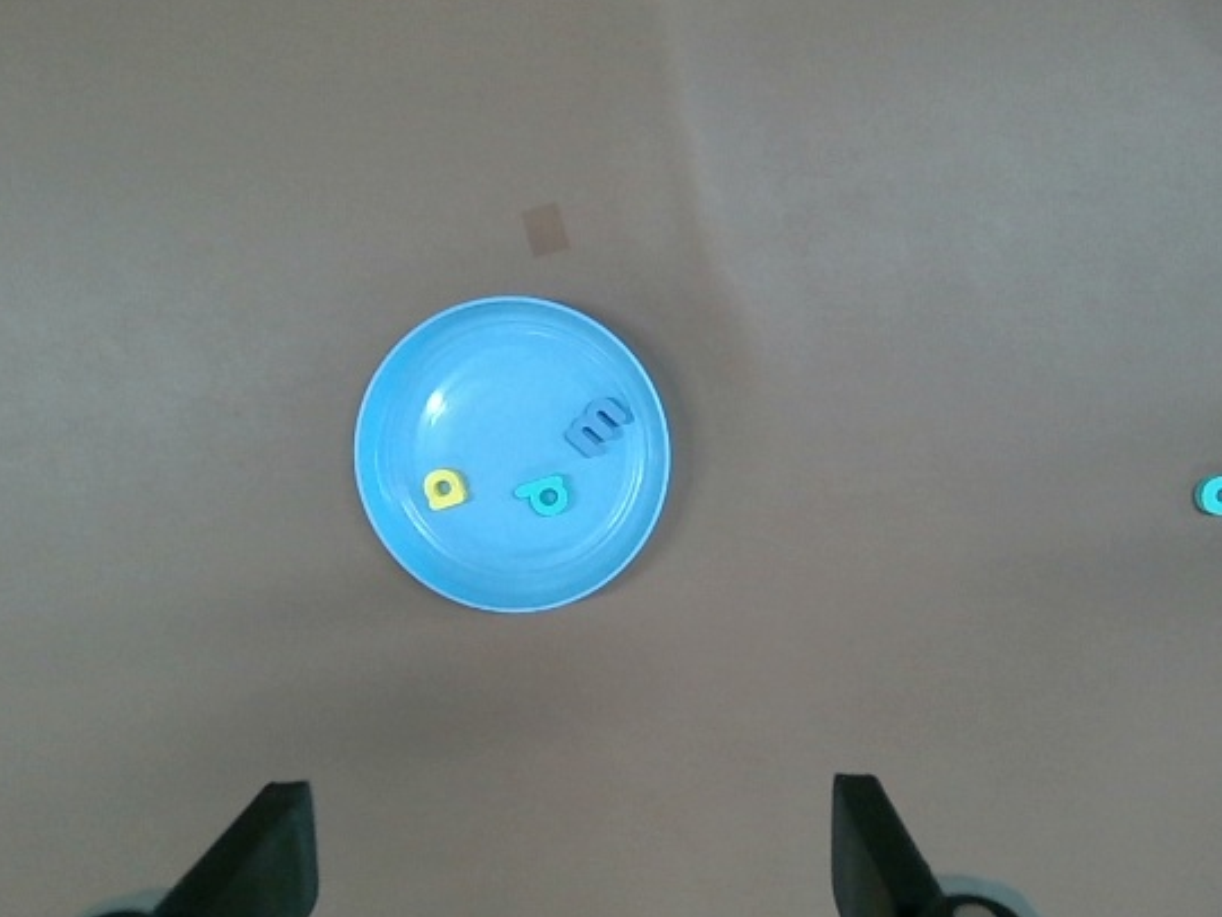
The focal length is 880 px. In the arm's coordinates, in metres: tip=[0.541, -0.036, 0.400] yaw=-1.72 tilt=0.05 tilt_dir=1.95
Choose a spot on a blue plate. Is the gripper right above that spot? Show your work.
Blue plate: pixel (513, 441)
Where the gripper would land: (644, 491)
Gap right in the picture ≈ -0.085 m
Gap up in the picture ≈ 0.032 m
Picture right, in the arm's axes = (cos(yaw), sin(yaw)) = (cos(-1.72), sin(-1.72)) = (-0.149, -0.989)
Picture up, in the arm's axes = (-sin(yaw), cos(yaw)) = (0.989, -0.149)
Move = gap right * picture right + gap up * picture up = -0.085 * (-0.149, -0.989) + 0.032 * (0.989, -0.149) = (0.044, 0.079) m
New position = tip + move = (0.541, -0.036) + (0.044, 0.079) = (0.585, 0.043) m
Length of the move = sqrt(0.044^2 + 0.079^2) = 0.090 m
Lined up (within 0.02 m)? 0.090 >= 0.02, so no
